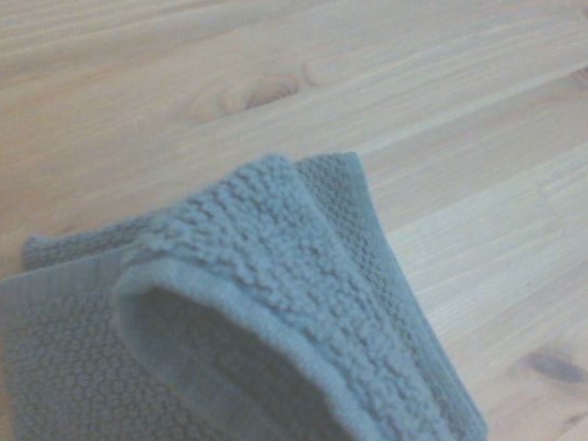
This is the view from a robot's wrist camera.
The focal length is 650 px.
Query: How far away does the point at [302, 29] sit from the point where this was shot (mm)? Use a full sentence.
Result: The point at [302, 29] appears at a camera distance of 314 millimeters.
Query: What distance is the point at [487, 23] from the camera at (mm)? Use a full sentence.
Result: Along the camera's viewing axis, the point at [487, 23] is 358 millimeters out.
Query: Please identify which of the point at [73, 29] and the point at [443, 27] is nearest the camera. Use a full sentence.
Result: Of the point at [73, 29] and the point at [443, 27], the lower depth value goes to the point at [73, 29].
Query: Tell me the distance from the camera to the point at [573, 170]. (Unit: mm) Use a full sentence.
Result: The camera depth at the point at [573, 170] is 352 millimeters.
